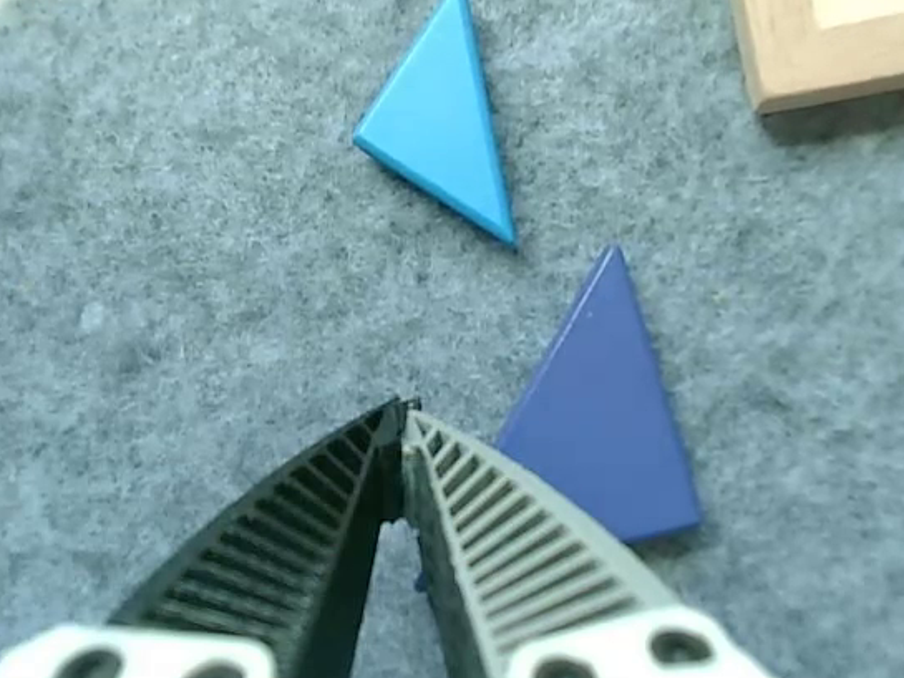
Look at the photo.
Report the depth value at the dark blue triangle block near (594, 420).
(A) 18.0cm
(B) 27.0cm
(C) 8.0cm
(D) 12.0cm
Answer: (D) 12.0cm
